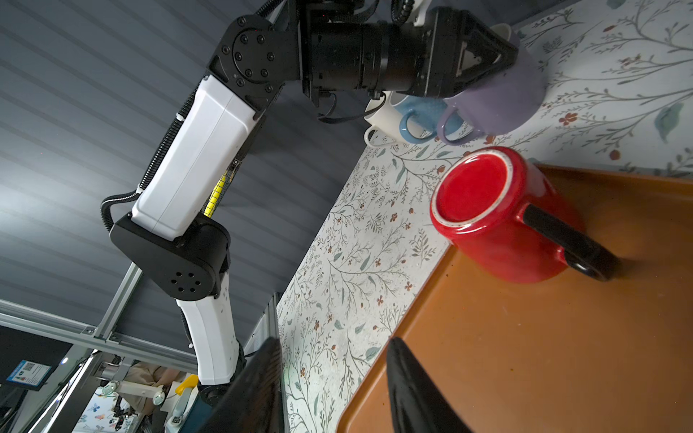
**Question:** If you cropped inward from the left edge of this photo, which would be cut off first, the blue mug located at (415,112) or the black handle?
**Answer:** the blue mug

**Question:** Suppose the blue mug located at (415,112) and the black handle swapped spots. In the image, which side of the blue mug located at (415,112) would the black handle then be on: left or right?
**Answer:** left

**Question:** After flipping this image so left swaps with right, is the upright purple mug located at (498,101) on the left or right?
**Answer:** left

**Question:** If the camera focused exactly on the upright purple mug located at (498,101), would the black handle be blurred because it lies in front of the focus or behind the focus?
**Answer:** in front of the focus

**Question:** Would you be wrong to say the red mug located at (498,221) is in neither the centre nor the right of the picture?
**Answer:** yes

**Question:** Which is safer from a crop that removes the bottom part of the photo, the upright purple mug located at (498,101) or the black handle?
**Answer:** the upright purple mug

